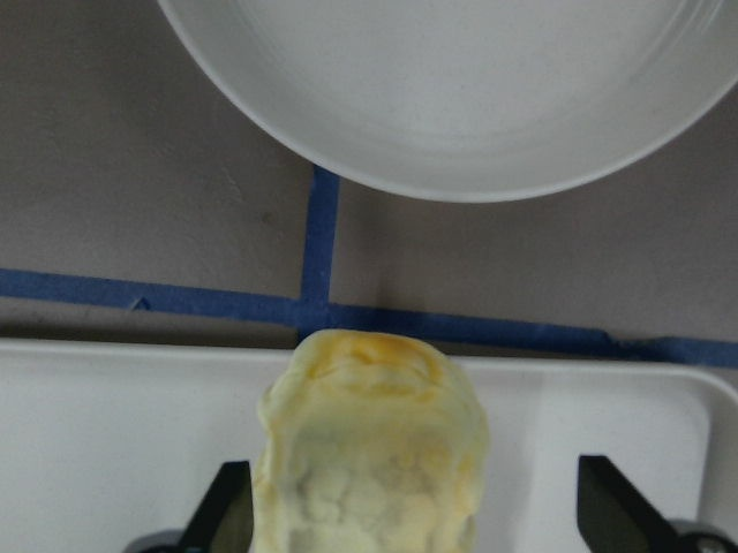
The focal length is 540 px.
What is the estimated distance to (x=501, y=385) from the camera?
0.191 m

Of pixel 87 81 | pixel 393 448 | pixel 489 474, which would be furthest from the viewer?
pixel 489 474

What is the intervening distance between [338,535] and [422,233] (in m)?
0.098

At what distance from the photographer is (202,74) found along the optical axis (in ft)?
0.581

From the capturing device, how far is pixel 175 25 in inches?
5.83

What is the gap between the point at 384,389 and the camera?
0.150m

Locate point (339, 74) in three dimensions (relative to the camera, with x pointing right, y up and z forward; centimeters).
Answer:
(-1.0, 6.5, 17.2)

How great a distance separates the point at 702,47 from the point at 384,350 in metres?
0.133

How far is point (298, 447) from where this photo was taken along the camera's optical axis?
0.478ft

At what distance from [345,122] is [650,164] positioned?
0.342 ft

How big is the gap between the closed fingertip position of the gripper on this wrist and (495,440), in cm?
4.8

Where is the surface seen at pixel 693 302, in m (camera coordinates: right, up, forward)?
(0.114, -0.009, 0.189)

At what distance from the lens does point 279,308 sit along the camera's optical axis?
18.9 cm

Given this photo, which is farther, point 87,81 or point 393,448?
point 87,81

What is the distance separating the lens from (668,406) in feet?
0.631

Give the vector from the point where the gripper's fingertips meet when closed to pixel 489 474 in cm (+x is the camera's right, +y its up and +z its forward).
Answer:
(3.2, -1.5, 3.7)

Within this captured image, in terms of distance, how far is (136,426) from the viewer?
19.3 centimetres

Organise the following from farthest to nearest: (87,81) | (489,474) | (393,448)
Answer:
1. (489,474)
2. (87,81)
3. (393,448)

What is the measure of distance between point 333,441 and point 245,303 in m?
0.065

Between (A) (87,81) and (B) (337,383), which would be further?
(A) (87,81)

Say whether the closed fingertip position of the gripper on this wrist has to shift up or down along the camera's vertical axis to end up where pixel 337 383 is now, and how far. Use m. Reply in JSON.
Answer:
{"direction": "up", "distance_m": 0.028}

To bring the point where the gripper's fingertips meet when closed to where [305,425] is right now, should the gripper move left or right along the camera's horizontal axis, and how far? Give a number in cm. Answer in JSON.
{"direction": "left", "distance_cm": 3.0}

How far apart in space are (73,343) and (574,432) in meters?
0.182

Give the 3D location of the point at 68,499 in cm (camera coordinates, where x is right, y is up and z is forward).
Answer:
(-11.2, -8.2, 19.7)

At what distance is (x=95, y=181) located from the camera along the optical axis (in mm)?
182

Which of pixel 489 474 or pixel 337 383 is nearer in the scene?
pixel 337 383

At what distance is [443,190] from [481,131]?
0.031 m
